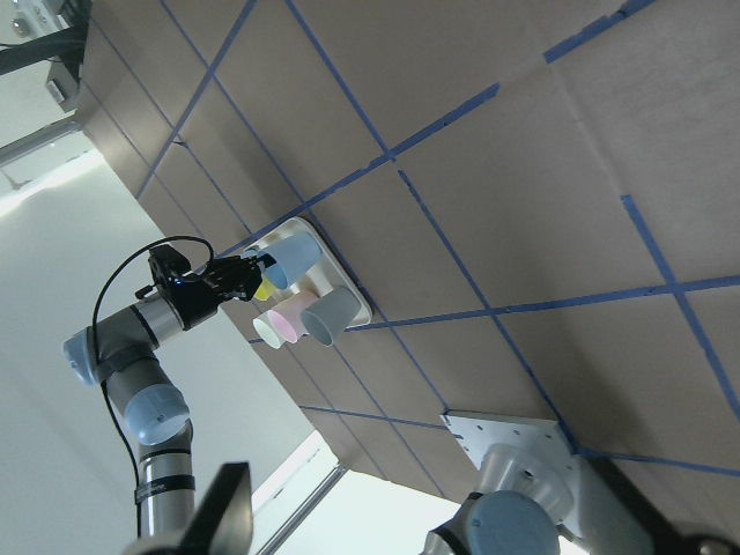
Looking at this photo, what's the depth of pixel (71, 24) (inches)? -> 42.2
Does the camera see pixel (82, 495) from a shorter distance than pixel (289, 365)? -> no
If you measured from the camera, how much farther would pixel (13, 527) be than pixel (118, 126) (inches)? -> 35.4
